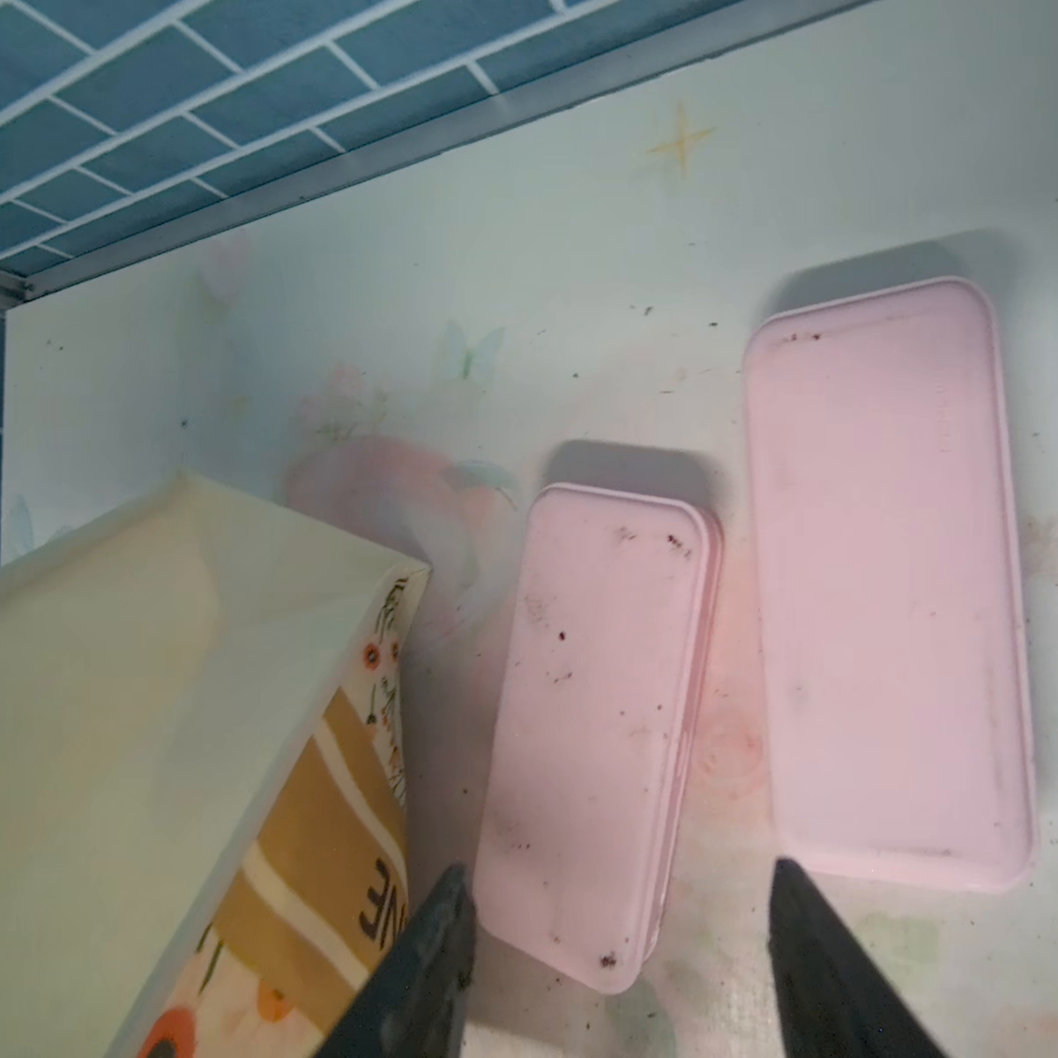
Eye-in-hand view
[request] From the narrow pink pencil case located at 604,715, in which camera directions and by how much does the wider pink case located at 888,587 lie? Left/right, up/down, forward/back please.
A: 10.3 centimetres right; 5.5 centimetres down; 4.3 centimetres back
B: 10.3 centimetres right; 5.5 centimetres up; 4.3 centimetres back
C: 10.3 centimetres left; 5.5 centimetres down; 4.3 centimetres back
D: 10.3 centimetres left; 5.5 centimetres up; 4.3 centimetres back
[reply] B
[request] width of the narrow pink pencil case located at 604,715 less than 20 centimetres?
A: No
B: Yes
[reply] B
